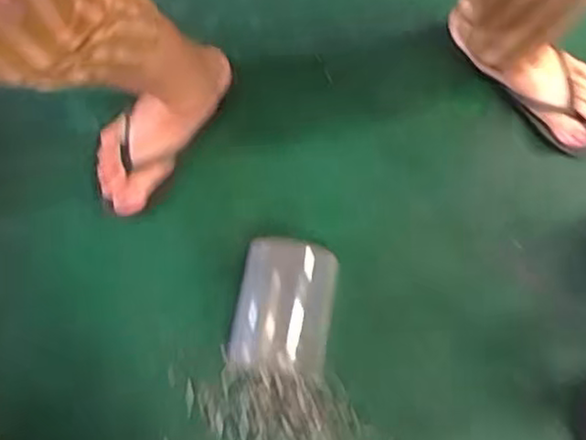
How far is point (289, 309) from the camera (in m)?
0.720
